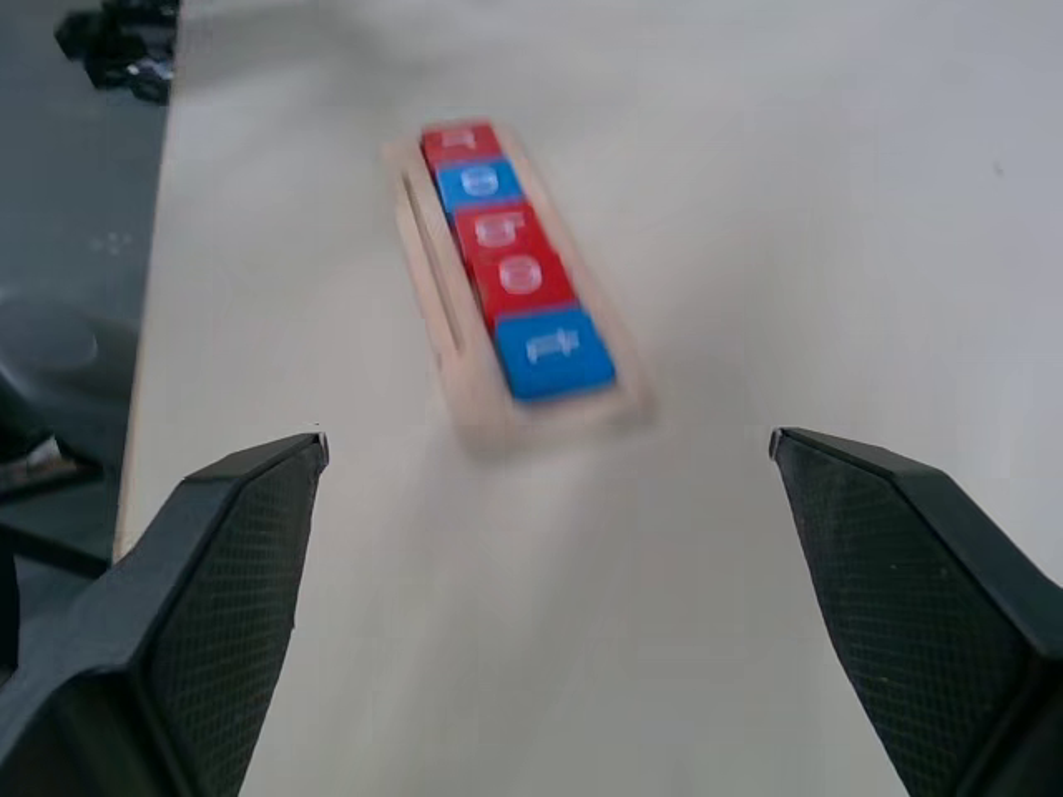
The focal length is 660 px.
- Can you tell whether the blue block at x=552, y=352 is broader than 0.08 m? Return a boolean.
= false
